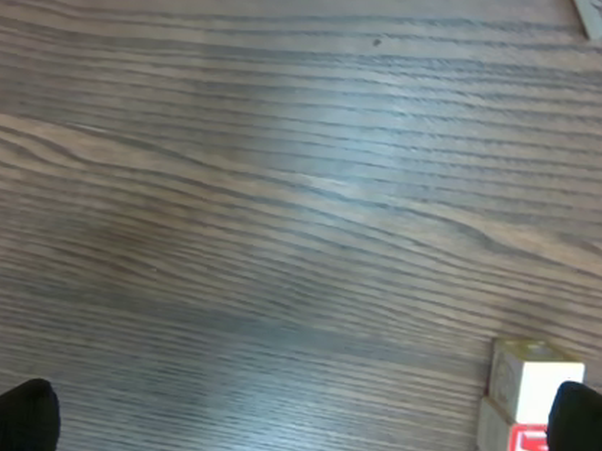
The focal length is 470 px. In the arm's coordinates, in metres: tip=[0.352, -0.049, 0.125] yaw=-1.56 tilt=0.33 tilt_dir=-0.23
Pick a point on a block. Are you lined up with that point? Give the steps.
Block: pixel (531, 366)
Going straight down, the gripper lands at: (272, 275)
Error right in the picture ≈ 0.116 m
Error up in the picture ≈ -0.036 m
Picture right, in the arm's axes = (cos(yaw), sin(yaw)) = (cos(-1.56), sin(-1.56)) = (0.011, -1.000)
Picture up, in the arm's axes = (-sin(yaw), cos(yaw)) = (1.000, 0.011)
Move = error right × picture right + error up × picture up = 0.116 × (0.011, -1.000) + (-0.036) × (1.000, 0.011) = (-0.035, -0.116) m
Goal = tip + move = (0.352, -0.049) + (-0.035, -0.116) = (0.317, -0.165) m
Distance to move = √((-0.035)² + (-0.116)²) = 0.121 m
Lined up (within 0.02 m)? 0.121 ≥ 0.02, so no
